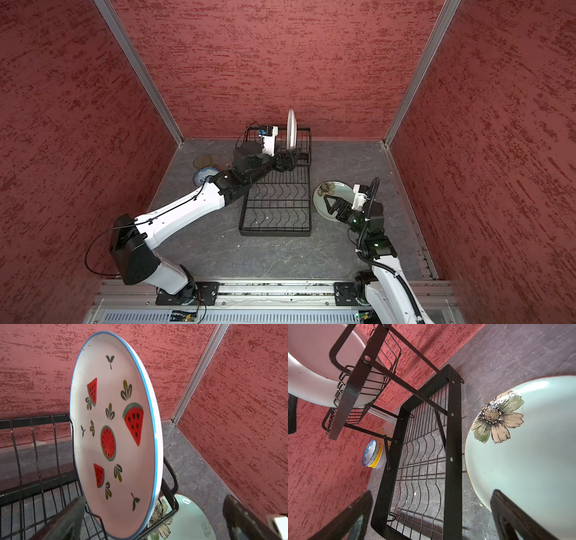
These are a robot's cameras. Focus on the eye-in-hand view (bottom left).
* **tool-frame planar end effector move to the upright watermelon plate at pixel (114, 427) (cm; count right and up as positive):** (-4.2, 1.1)
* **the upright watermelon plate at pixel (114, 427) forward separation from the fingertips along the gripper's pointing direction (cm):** 8.0
